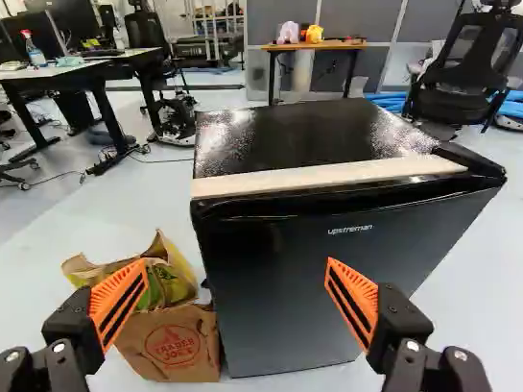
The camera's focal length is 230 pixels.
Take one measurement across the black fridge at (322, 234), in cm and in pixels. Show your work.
Actual size ≈ 44.2 cm
Opposite edges: (200, 246), (473, 220)
Size in the image = √((473 - 200)² + (246 - 220)²) = 274 px
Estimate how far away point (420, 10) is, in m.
2.193
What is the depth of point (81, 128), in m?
2.798
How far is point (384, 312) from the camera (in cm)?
11.5
